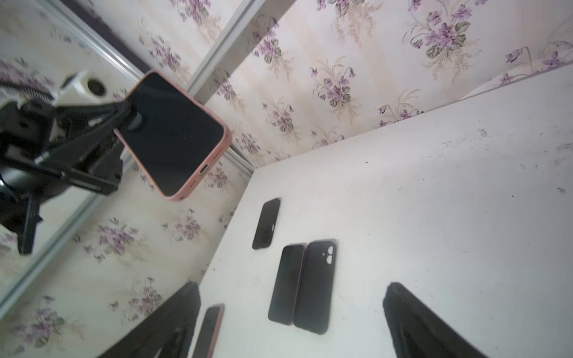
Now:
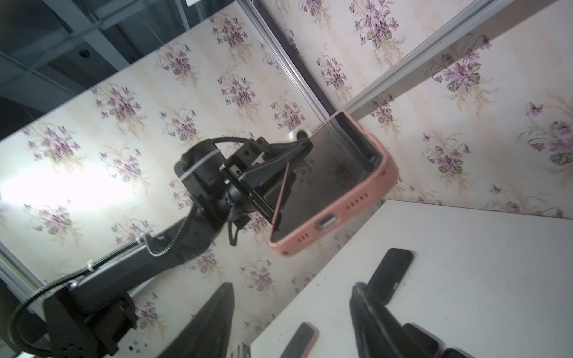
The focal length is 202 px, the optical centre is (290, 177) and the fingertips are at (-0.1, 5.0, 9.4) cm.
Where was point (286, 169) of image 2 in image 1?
[118, 136]
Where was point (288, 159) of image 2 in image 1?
[112, 125]
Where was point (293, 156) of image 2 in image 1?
[118, 121]
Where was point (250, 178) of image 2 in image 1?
[61, 157]
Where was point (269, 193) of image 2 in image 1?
[96, 166]
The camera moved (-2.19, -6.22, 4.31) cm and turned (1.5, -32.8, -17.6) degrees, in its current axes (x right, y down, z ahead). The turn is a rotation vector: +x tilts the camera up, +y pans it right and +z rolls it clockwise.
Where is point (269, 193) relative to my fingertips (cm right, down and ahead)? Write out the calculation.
In image 1: (96, 166)
Lens distortion: small
Corrected for the turn = (96, 166) rotated by (-1.5, 32.8, 17.6) degrees = (257, 146)
Disparity in y = 146 - 193 = -47 px
Pixels from centre = 146 - 177 = -31 px
Depth = (focal length * move down - pixels from centre * move ahead) / disparity = (202 * (-6.22) - (-31) * 4.31) / (-47) = (-1256.44 - (-133.61)) / (-47) = -1122.83 / (-47) = 23.9 cm
Right of the camera = (x - centre x) * depth / focal length = (269 - 290) * 23.9 / 202 = -2.5 cm
Down from the camera = (y - centre y) * depth / focal length = (193 - 177) * 23.9 / 202 = 1.9 cm
Offset = (right, down, depth) - fingertips = (-2.5, 1.9, 23.9) - (-0.1, 5.0, 9.4) = (-2.4, -3.1, 14.5) cm
Between the fingers? no
